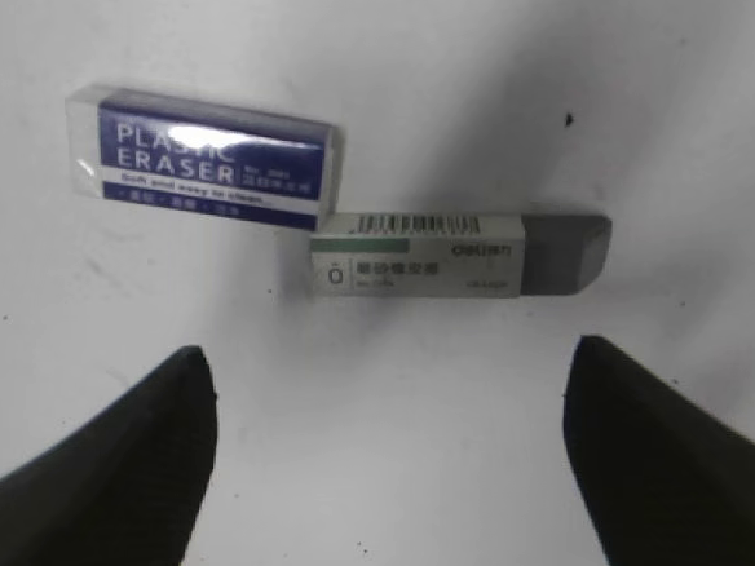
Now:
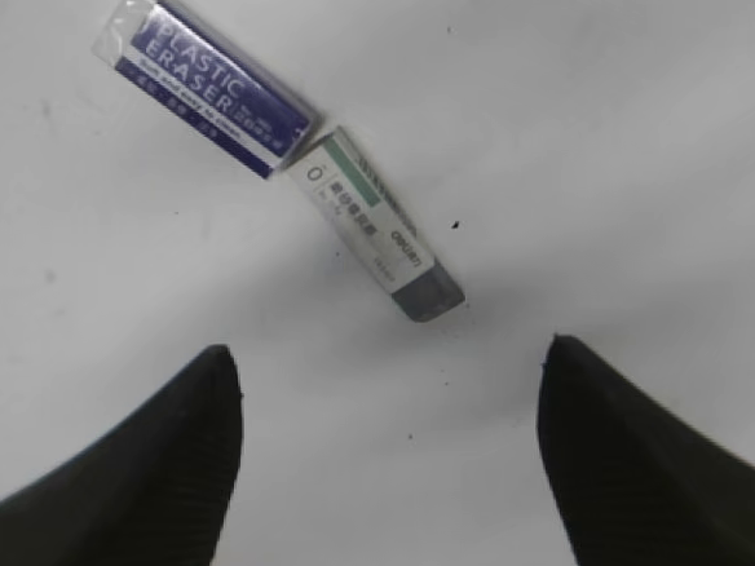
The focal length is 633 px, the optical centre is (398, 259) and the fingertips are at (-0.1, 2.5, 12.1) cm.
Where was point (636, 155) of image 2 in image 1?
out of view
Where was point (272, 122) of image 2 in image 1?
[285, 167]
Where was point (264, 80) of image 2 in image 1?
[249, 125]
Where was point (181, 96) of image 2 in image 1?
[181, 190]
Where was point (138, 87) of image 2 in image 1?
[136, 203]
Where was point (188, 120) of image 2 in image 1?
[202, 211]
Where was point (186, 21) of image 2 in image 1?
[139, 110]
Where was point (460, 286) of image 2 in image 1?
[595, 212]
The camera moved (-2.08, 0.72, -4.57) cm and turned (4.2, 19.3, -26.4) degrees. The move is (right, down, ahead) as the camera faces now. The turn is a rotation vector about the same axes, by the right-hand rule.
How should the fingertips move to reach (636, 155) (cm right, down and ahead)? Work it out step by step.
Same point in image 1: out of view, so can't triangulate
Estimated depth ~ 17.3 cm
Right of the camera = (x - centre x) * depth / focal length = (636 - 398) * 17.3 / 633 = 6.5 cm
Down from the camera = (y - centre y) * depth / focal length = (155 - 259) * 17.3 / 633 = -2.8 cm
Offset = (right, down, depth) - fingertips = (6.5, -2.8, 17.3) - (-0.1, 2.5, 12.1) = (6.6, -5.3, 5.2) cm
Between the fingers? no
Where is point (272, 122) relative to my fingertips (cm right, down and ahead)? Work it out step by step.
Same point in image 1: (285, 167)
Lens distortion: small
With the camera's turn undone = (285, 167) rotated by (-4.2, -19.3, 26.4) degrees = (103, 109)
Parallax in x = 103 - 272 = -169 px
Pixels from centre = 103 - 398 = -295 px
Depth = (focal length * move right - pixels from centre * move ahead) / parallax = (633 * (-2.08) - (-295) * (-4.57)) / (-169) = (-1316.64 - 1348.15) / (-169) = -2664.79 / (-169) = 15.8 cm
Right of the camera = (x - centre x) * depth / focal length = (272 - 398) * 15.8 / 633 = -3.1 cm
Down from the camera = (y - centre y) * depth / focal length = (122 - 259) * 15.8 / 633 = -3.4 cm
Offset = (right, down, depth) - fingertips = (-3.1, -3.4, 15.8) - (-0.1, 2.5, 12.1) = (-3.0, -5.9, 3.7) cm
Between the fingers? no
